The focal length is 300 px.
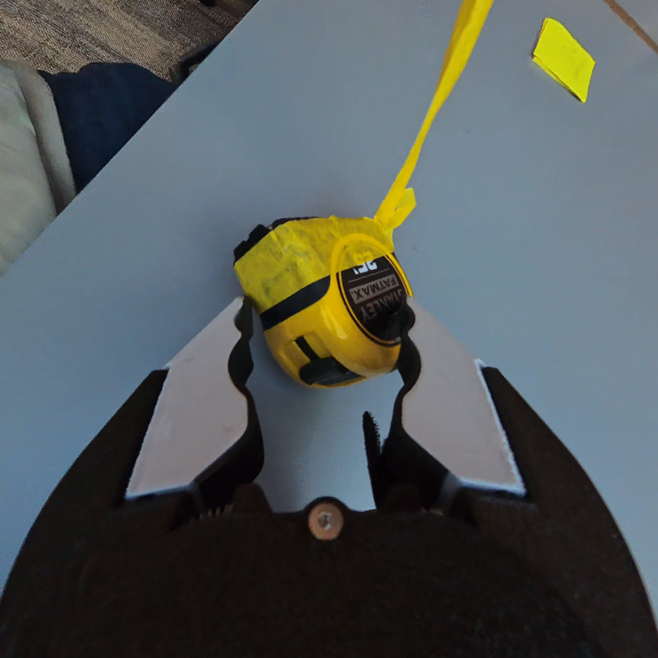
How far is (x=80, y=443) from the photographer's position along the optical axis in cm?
14.1

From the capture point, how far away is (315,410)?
179 mm

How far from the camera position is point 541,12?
346 mm

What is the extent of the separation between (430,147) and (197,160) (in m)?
0.184

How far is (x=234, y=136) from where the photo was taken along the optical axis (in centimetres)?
19.8

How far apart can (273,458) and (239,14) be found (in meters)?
1.539

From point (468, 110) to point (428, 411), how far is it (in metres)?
0.314

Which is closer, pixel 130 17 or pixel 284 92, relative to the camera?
pixel 284 92

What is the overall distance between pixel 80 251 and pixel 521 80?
0.419 metres

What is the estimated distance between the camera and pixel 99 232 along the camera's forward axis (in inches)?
6.37

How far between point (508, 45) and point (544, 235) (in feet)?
0.699

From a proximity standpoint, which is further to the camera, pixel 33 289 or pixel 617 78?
pixel 617 78

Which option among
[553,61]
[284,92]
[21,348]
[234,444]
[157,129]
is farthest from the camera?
[553,61]

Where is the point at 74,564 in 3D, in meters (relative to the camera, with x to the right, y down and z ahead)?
(-0.042, 0.039, 0.050)

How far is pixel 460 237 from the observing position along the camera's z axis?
24.3cm

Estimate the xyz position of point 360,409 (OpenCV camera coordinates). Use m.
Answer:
(0.020, 0.051, 0.188)

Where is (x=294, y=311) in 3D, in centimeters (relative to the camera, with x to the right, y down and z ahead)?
(-1.4, -0.7, 12.7)

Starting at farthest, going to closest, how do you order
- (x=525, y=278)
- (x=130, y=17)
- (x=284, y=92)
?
1. (x=130, y=17)
2. (x=525, y=278)
3. (x=284, y=92)

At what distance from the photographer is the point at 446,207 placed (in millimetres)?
244

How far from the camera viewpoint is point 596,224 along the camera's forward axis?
0.992 feet

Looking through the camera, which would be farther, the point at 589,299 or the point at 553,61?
the point at 553,61

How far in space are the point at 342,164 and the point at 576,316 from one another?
24.1 centimetres

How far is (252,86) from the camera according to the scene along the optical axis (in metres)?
0.209
